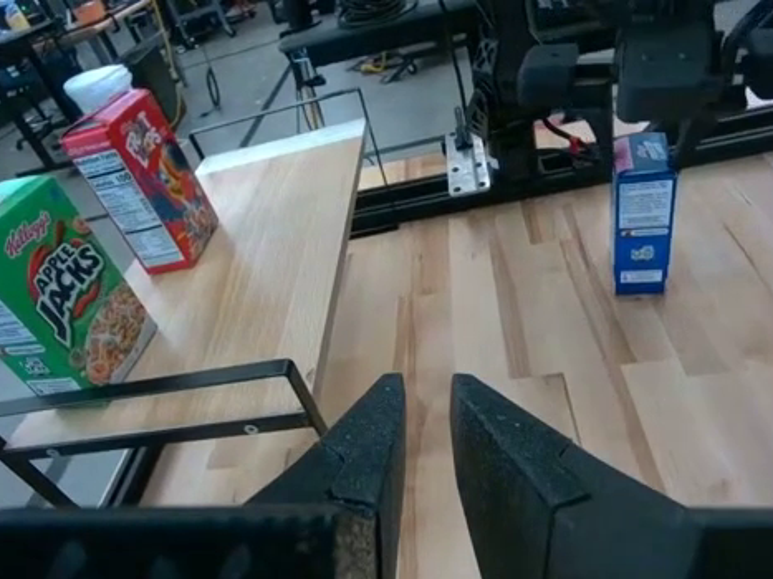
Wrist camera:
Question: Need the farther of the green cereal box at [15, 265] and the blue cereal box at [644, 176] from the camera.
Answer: the blue cereal box

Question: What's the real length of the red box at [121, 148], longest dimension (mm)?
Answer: 125 millimeters

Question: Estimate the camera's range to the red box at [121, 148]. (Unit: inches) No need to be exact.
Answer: 15 inches

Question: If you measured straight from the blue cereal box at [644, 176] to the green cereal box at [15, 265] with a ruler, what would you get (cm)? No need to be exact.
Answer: 42 centimeters

